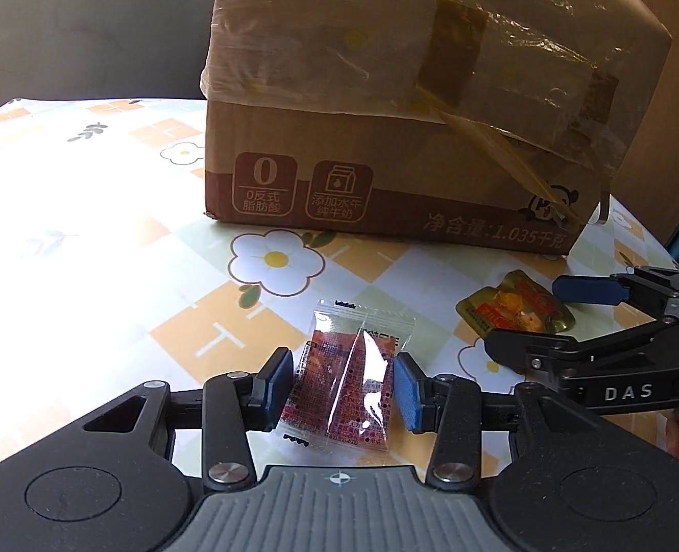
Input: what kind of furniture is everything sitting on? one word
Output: Table
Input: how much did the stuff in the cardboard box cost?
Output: Can't tell the price from the photo.
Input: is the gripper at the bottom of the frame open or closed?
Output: Partly open, around a small packet
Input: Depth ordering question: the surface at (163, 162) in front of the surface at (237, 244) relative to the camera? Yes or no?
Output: No
